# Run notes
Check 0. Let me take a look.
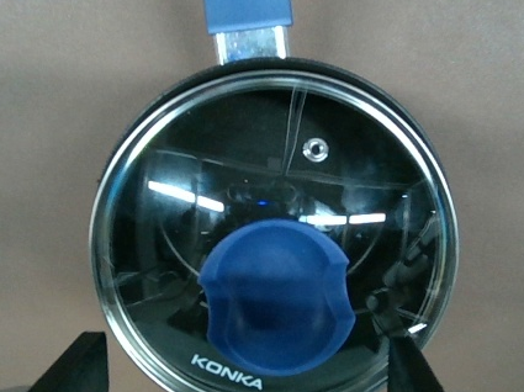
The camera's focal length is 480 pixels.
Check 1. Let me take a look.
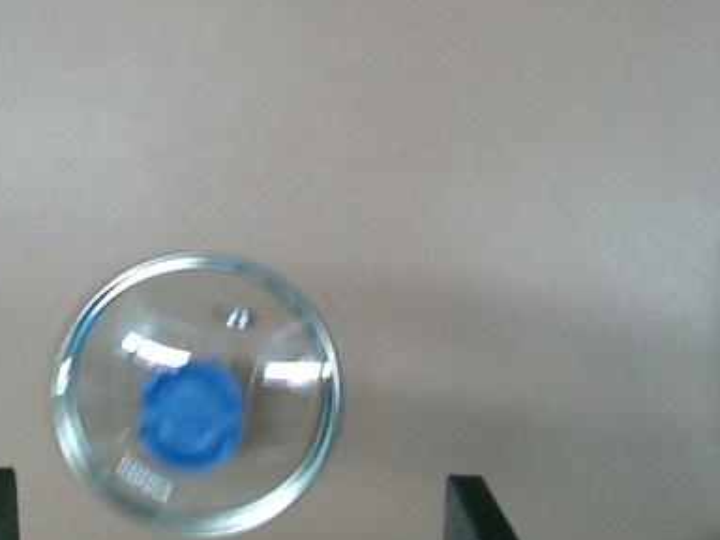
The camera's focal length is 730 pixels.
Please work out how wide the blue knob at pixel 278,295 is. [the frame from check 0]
52 mm.
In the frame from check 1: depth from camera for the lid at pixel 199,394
395 mm.
